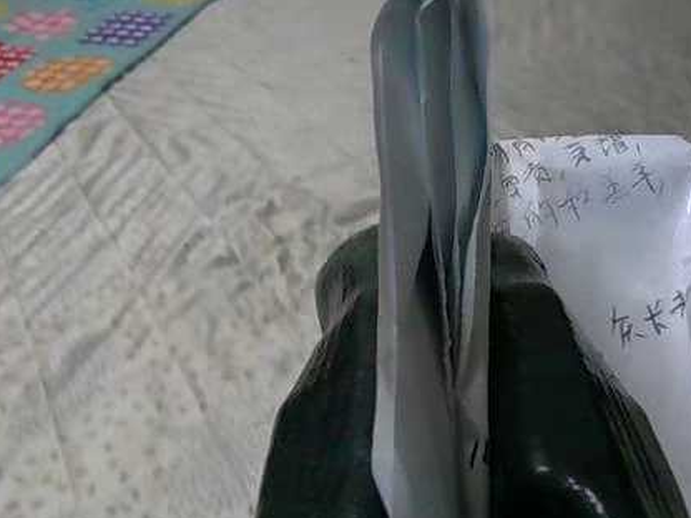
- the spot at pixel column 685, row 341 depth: 5 inches
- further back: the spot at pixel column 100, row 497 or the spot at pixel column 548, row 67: The spot at pixel column 548, row 67
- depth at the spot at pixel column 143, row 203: 29 inches
